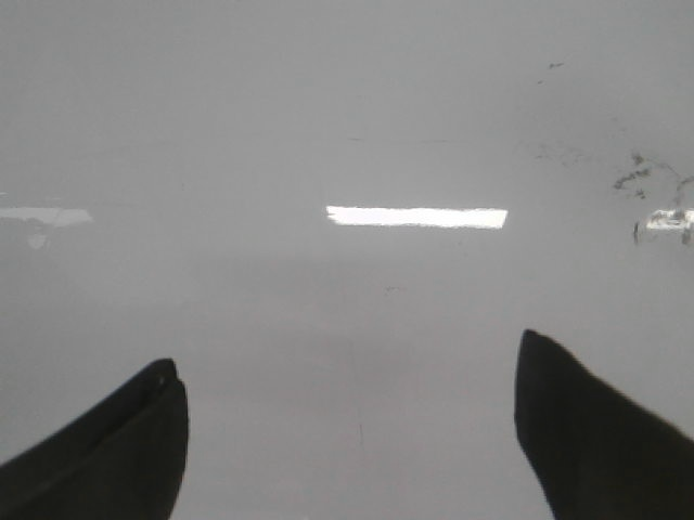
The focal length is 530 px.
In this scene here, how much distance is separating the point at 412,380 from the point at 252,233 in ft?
0.470

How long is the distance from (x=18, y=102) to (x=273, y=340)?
0.802 feet

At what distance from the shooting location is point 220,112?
36.6cm

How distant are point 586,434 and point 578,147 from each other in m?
0.303

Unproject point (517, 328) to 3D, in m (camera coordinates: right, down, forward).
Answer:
(0.111, 0.052, 0.343)

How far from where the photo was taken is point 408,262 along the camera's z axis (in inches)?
13.85

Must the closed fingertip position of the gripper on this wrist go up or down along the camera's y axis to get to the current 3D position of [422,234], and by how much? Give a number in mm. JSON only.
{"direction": "up", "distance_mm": 40}

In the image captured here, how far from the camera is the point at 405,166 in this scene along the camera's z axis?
1.171ft

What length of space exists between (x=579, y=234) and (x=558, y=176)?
0.132ft

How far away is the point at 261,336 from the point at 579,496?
27.9 centimetres

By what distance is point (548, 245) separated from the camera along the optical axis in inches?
13.69

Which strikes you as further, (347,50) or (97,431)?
(347,50)

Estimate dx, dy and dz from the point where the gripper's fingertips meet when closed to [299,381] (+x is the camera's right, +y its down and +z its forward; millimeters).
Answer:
(-32, 55, 231)

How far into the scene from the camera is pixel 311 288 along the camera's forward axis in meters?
0.354

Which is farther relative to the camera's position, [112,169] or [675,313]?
[112,169]

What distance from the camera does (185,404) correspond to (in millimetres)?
116

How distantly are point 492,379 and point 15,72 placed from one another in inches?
15.19

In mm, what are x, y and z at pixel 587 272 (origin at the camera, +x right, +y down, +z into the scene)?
(156, 16, 345)

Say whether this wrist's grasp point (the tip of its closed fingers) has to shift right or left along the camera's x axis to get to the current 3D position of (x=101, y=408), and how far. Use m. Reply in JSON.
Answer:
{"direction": "left", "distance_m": 0.044}

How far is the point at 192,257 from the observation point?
14.21 inches

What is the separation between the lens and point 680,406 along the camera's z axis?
0.331 metres

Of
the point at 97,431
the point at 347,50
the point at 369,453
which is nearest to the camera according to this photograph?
the point at 97,431

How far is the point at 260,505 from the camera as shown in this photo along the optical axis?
33.8cm

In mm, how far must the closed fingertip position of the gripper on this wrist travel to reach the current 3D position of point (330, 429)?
241

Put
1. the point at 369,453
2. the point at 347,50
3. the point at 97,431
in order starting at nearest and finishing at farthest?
the point at 97,431, the point at 369,453, the point at 347,50

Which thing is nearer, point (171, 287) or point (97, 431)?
point (97, 431)

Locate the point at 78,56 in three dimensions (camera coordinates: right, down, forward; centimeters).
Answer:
(-18.4, -13.2, 37.3)
